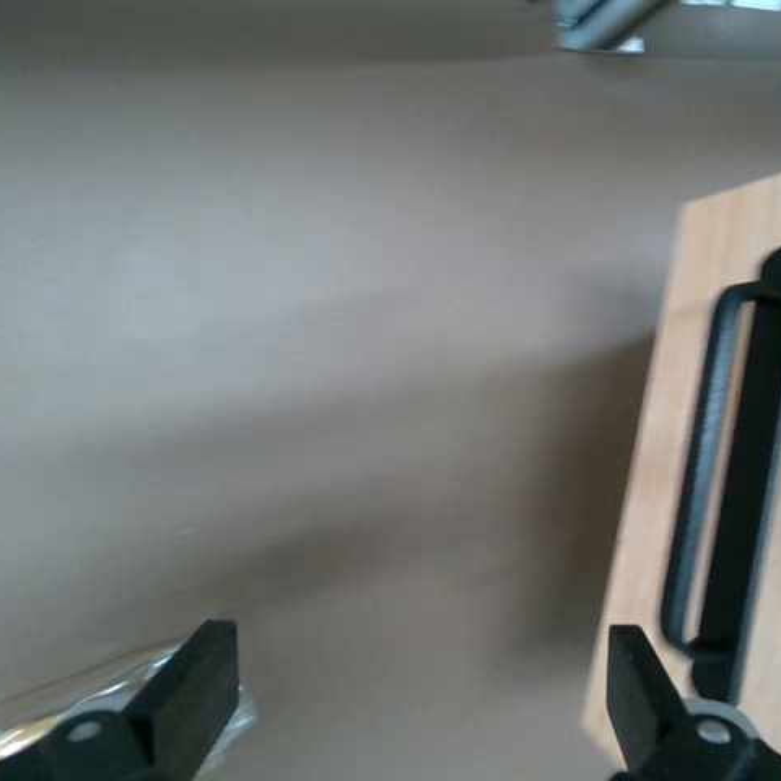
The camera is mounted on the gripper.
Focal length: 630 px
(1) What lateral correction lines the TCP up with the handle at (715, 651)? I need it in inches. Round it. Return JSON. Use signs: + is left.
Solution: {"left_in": -4}
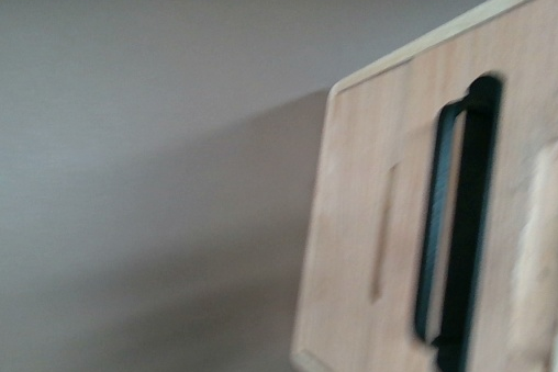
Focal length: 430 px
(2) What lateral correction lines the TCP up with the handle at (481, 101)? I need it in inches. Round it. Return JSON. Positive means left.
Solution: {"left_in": -6}
